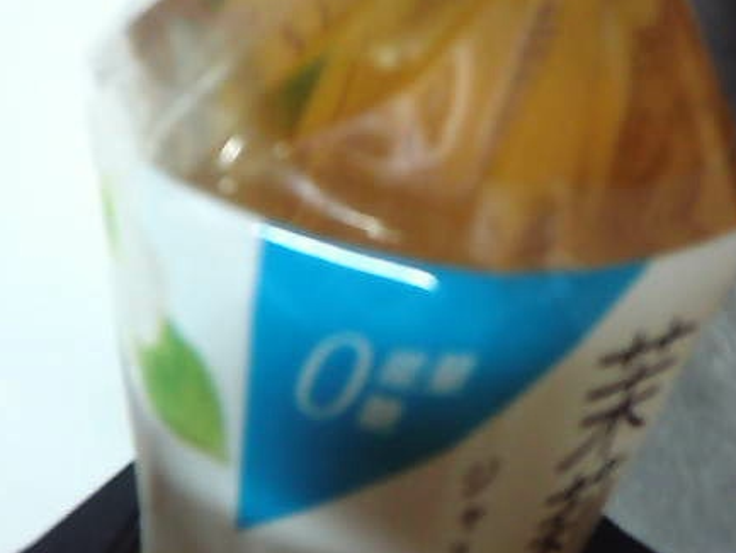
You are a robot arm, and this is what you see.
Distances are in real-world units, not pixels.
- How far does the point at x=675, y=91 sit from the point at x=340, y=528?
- around 23.5 centimetres
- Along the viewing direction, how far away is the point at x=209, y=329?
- around 19.6 centimetres
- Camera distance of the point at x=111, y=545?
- around 8.6 centimetres
